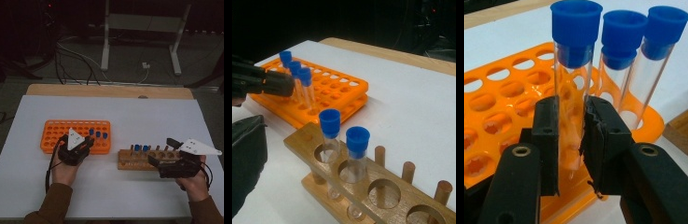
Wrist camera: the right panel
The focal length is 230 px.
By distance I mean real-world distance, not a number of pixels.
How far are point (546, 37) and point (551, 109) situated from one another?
23.6 cm

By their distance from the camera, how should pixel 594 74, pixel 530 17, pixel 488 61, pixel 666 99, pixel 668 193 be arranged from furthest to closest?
1. pixel 530 17
2. pixel 488 61
3. pixel 666 99
4. pixel 594 74
5. pixel 668 193

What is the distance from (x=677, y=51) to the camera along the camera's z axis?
0.298 meters

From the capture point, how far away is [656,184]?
0.060m

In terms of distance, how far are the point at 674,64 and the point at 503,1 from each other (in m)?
1.982

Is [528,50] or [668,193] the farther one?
[528,50]

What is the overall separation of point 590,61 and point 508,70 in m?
0.115

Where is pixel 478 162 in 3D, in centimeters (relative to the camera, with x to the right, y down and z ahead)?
(-5.4, 2.8, 12.0)

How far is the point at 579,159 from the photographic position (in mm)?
97

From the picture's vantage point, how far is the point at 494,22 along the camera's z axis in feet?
1.069

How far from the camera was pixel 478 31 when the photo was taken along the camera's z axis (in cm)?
30.6

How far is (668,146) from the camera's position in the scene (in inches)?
7.58

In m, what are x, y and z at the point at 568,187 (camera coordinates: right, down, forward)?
(-0.004, 0.032, 0.097)

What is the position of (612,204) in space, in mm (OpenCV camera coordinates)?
(24, 62, 155)

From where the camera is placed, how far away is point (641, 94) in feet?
0.411

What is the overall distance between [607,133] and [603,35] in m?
0.040

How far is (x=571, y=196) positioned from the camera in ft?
0.323

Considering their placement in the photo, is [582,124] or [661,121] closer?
[582,124]

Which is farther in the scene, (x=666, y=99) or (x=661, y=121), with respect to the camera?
(x=666, y=99)

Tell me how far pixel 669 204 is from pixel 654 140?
9.1cm

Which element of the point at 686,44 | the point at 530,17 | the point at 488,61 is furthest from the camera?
the point at 530,17

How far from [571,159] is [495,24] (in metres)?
0.298

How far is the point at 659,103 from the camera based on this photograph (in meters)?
0.229
